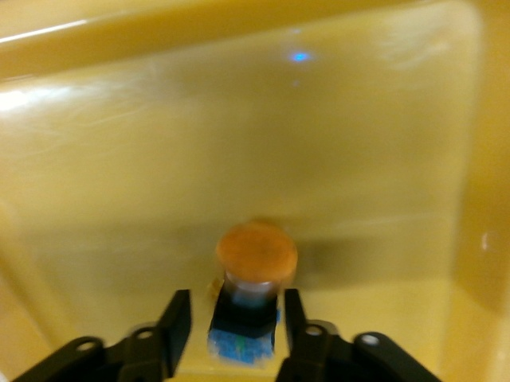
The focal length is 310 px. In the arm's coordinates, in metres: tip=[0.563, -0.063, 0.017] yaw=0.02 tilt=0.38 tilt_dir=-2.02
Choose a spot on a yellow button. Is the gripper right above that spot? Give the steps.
Yellow button: pixel (255, 271)
Spot straight below the gripper: (236, 304)
Offset right in the picture ≈ 0.012 m
Offset up in the picture ≈ 0.031 m
Picture right, in the arm's axes = (cos(yaw), sin(yaw)) = (cos(0.02), sin(0.02)) = (1.000, 0.020)
Picture up, in the arm's axes = (-sin(yaw), cos(yaw)) = (-0.020, 1.000)
Move = offset right × picture right + offset up × picture up = 0.012 × (1.000, 0.020) + 0.031 × (-0.020, 1.000) = (0.011, 0.031) m
Goal = tip + move = (0.563, -0.063) + (0.011, 0.031) = (0.574, -0.032) m
Length of the move = √(0.011² + 0.031²) = 0.033 m
Lined up (within 0.02 m)? 0.033 ≥ 0.02, so no
